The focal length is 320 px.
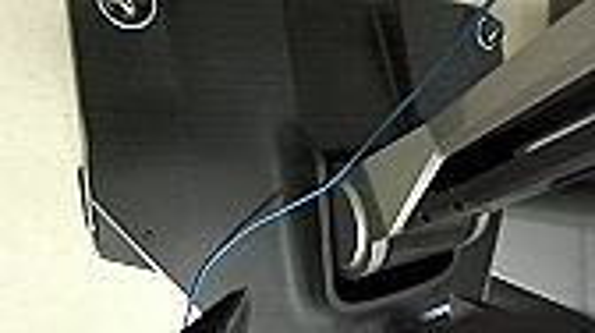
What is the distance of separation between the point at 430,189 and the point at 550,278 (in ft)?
2.16

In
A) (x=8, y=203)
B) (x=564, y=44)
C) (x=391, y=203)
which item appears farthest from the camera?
(x=8, y=203)

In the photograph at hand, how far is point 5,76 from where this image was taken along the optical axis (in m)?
0.52

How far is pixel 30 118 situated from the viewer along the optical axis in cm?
52.9

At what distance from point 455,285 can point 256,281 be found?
1.021 ft

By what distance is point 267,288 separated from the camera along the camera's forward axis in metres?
0.35

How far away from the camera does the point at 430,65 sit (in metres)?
0.50

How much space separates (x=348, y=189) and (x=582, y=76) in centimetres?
20.0

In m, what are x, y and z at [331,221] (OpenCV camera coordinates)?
(0.036, 0.059, 0.347)

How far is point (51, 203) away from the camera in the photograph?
54.5cm

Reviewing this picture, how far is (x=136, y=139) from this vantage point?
1.073 ft

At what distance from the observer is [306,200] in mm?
354

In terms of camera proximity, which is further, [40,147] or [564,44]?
[40,147]

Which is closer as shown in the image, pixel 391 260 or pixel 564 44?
pixel 564 44

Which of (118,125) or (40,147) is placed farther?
(40,147)

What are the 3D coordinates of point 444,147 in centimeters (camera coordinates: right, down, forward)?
(11.5, -1.5, 25.1)

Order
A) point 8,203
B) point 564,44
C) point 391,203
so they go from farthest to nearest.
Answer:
point 8,203 → point 391,203 → point 564,44

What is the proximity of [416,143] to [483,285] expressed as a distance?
0.37m

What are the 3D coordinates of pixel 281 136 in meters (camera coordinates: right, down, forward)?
(-0.018, -0.035, 0.371)

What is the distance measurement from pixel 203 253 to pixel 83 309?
15.71 inches

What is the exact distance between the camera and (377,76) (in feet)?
1.62

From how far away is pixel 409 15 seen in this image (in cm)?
48.8

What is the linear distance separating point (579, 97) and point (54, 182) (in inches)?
26.83
